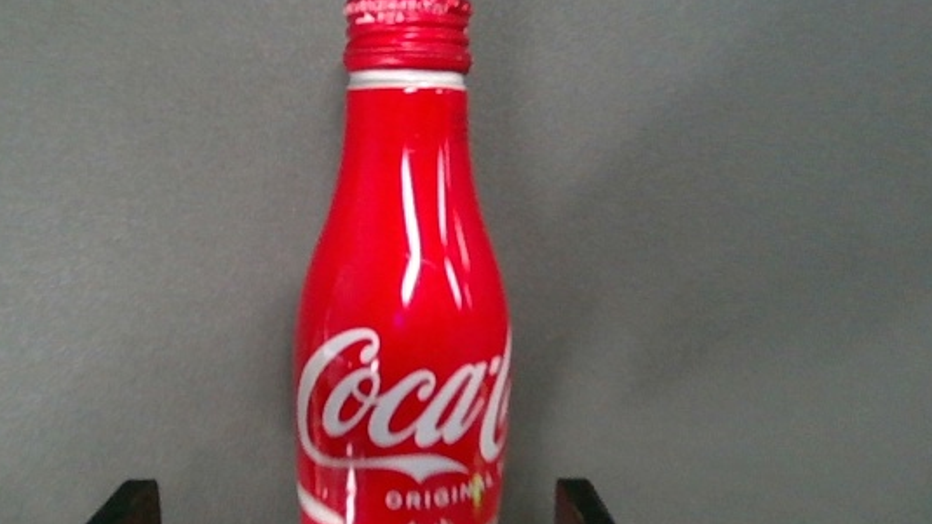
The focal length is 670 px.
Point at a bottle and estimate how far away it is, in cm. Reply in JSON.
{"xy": [403, 329], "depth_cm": 12.8}
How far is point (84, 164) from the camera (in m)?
0.175
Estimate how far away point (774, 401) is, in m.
0.197
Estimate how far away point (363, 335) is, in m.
0.128
